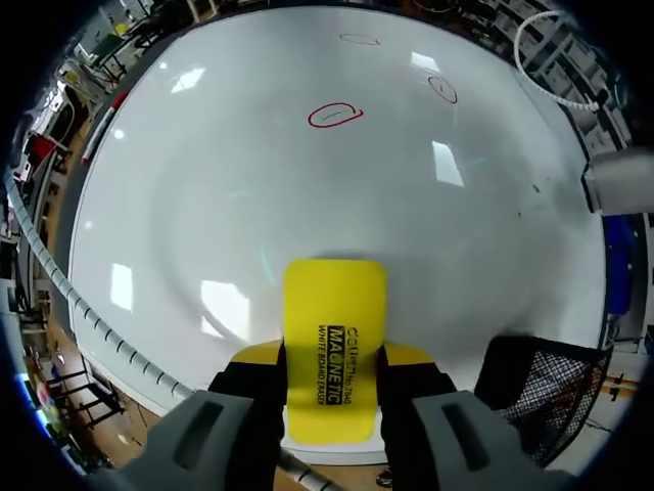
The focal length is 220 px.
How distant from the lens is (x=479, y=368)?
0.120m

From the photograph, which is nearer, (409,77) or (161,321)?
(161,321)

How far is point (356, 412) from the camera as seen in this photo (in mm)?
85

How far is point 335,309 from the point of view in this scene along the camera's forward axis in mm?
94

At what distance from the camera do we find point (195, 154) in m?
0.136

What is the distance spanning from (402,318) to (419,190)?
0.086 meters

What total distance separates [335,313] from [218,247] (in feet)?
0.290

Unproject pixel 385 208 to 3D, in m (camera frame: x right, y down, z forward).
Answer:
(0.034, -0.027, 0.133)

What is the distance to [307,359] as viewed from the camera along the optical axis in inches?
3.53

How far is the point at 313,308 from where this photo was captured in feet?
0.307

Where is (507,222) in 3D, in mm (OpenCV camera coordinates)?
(147, -23, 136)

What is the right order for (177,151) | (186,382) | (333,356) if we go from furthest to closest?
(177,151) → (186,382) → (333,356)

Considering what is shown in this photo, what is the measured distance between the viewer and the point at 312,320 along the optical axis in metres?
0.093

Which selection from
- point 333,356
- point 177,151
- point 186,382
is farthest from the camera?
point 177,151

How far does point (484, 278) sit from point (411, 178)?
0.301ft

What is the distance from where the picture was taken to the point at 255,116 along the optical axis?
141mm

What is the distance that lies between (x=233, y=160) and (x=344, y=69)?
137 mm

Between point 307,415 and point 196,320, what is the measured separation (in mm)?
94

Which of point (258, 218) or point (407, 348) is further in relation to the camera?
point (258, 218)

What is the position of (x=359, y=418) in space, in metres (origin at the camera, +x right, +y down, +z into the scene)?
(0.014, 0.085, 0.084)

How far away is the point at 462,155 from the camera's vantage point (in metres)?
0.142

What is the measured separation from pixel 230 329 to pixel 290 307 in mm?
59
